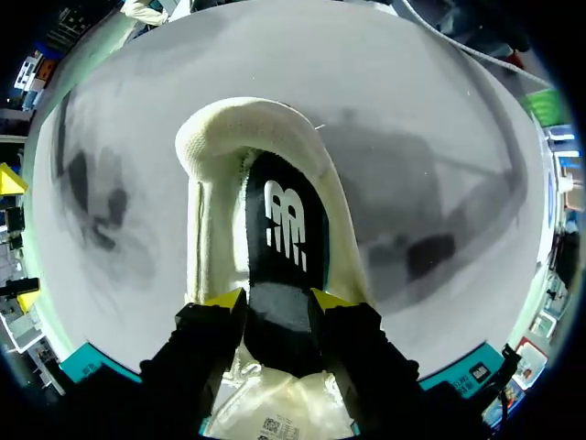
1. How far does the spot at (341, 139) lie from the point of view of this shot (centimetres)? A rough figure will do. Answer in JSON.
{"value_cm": 16}
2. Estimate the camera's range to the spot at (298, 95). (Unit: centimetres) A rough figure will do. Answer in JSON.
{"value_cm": 15}
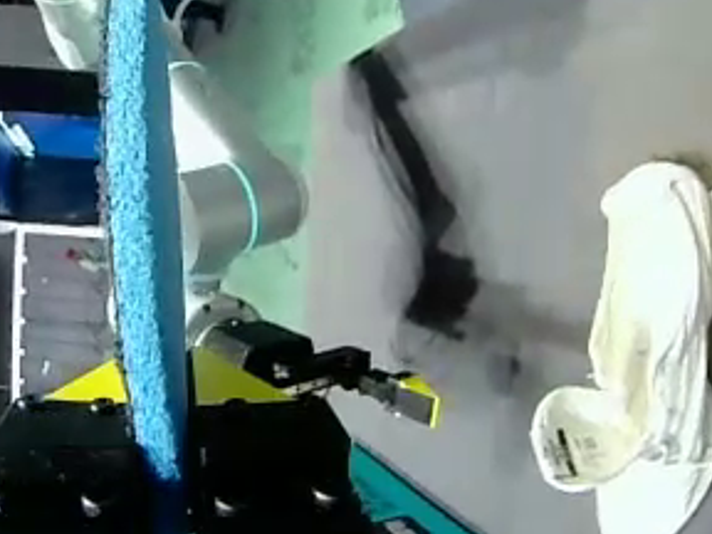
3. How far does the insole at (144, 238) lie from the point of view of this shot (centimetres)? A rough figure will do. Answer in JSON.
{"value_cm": 7}
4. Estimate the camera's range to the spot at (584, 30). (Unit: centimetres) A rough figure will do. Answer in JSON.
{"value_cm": 43}
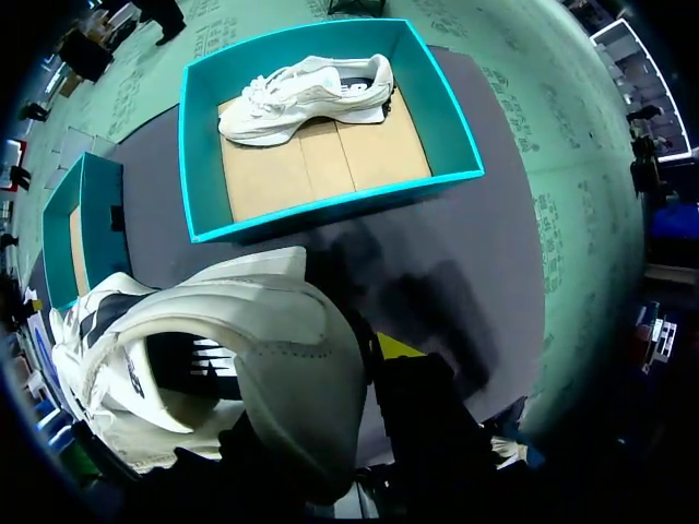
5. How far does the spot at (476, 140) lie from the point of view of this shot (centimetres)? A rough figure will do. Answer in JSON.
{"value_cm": 40}
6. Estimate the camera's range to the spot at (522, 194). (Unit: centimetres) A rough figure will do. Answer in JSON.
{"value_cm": 42}
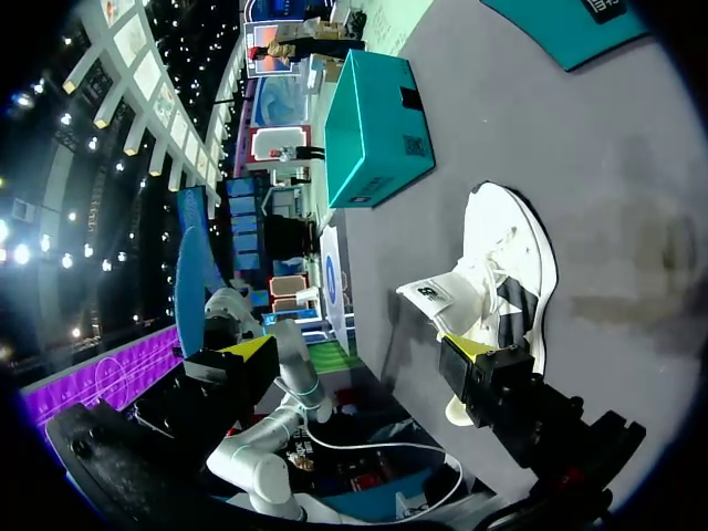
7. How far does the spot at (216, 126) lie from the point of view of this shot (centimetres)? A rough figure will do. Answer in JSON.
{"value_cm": 612}
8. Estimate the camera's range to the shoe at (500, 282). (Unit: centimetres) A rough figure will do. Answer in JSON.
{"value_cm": 21}
